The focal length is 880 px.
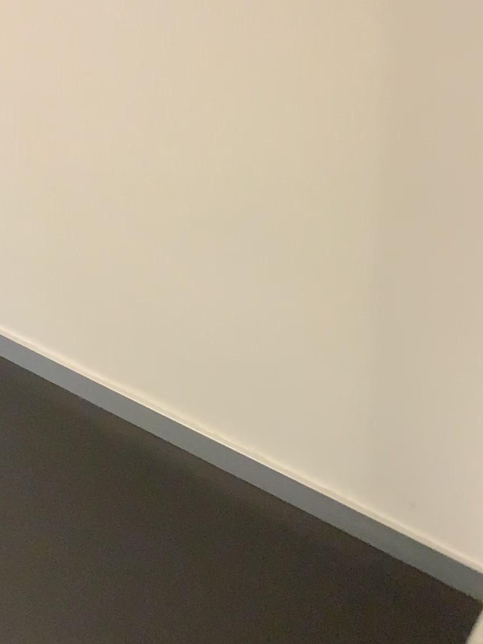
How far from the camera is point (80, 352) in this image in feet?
5.70

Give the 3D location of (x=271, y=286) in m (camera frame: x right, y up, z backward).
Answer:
(0.04, 0.05, -1.28)

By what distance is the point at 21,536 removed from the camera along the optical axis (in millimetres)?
1593

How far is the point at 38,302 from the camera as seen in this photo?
172cm

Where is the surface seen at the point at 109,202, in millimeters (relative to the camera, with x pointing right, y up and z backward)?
(-206, 185, -1400)

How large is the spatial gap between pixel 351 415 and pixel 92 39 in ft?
2.11

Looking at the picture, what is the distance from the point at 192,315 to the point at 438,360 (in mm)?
443

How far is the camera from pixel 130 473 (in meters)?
1.68

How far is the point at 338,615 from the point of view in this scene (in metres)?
1.42

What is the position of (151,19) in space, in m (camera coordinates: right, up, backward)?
(-0.11, 0.37, -1.12)

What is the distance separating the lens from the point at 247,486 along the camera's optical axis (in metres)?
1.62

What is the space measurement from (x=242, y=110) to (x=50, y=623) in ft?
2.94

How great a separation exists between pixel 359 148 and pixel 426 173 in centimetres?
9

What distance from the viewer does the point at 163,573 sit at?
1506 millimetres

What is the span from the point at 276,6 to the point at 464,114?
240 millimetres

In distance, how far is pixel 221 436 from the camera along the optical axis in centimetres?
160

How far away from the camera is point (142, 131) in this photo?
1256mm
